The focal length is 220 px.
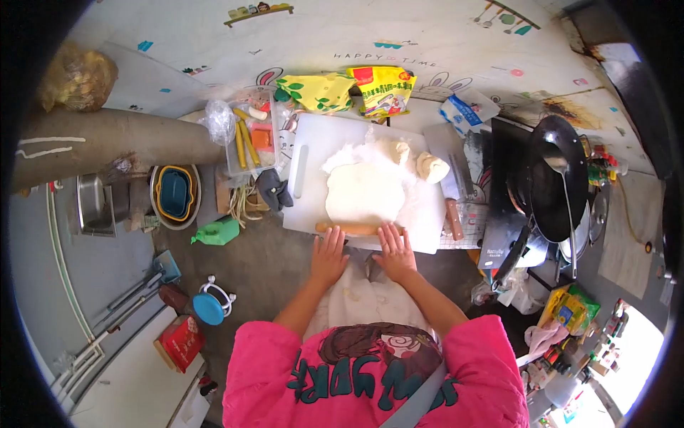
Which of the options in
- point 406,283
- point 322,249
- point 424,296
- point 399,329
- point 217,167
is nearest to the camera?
point 399,329

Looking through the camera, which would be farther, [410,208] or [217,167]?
[217,167]

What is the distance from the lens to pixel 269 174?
0.55 m

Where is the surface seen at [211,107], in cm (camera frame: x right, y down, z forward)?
(-33.6, -29.9, 41.8)

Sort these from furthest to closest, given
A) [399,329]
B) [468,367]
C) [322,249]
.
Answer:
[322,249]
[399,329]
[468,367]

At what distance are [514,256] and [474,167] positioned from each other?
31.9cm

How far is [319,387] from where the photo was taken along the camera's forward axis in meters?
0.22

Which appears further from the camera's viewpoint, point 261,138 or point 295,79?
point 261,138

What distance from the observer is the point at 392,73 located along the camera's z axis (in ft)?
1.17

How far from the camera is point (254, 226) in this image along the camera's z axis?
1293 millimetres

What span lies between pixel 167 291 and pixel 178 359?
59.6 centimetres

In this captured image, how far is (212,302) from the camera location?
1186mm

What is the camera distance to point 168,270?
49.82 inches

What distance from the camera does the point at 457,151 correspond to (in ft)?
1.73

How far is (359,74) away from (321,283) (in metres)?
0.48

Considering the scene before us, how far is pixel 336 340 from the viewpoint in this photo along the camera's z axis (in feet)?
0.96

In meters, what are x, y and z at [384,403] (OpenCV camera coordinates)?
(0.045, 0.207, 0.192)

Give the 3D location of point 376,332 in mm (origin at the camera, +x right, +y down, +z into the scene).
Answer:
(45, 153, 288)

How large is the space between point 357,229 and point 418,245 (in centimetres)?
17.6

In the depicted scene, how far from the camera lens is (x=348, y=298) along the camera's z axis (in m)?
0.44

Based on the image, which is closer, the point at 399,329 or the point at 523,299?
the point at 399,329

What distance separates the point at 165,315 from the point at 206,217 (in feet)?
3.65

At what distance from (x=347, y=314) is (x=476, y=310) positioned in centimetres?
151.8
